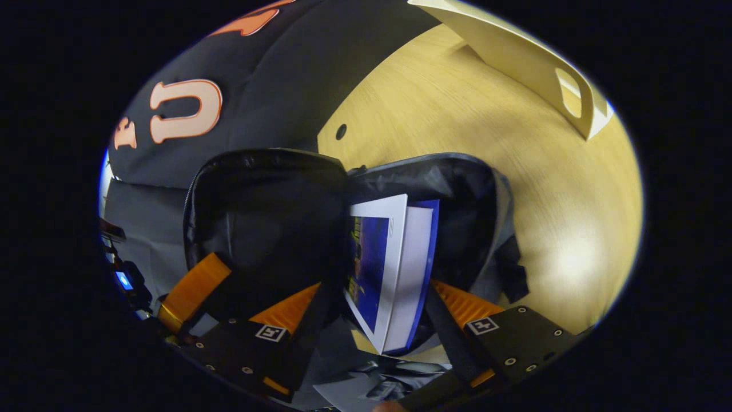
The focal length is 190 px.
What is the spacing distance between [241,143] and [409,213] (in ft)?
2.248

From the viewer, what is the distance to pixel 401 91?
11.97 inches

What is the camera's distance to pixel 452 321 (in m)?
0.072

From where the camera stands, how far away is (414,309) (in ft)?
0.346

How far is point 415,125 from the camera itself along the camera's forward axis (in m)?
0.280

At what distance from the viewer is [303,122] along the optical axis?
533mm

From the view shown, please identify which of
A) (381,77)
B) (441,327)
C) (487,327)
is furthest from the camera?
(381,77)

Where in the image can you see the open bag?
[257,206]

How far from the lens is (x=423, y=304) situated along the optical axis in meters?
0.104

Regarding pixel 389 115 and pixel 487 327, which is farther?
pixel 389 115

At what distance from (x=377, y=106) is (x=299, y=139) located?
0.375 meters

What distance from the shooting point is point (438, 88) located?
0.233m

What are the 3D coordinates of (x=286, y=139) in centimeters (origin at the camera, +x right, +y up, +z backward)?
(-29.7, 30.0, -59.1)

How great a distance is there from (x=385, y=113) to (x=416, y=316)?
400 millimetres

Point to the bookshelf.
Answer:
(543, 63)

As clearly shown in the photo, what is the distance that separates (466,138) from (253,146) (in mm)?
678

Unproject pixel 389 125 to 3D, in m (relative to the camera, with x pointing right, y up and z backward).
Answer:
(0.046, 0.196, -0.333)

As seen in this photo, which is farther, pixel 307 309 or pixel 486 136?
pixel 486 136

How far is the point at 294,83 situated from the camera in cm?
36.3
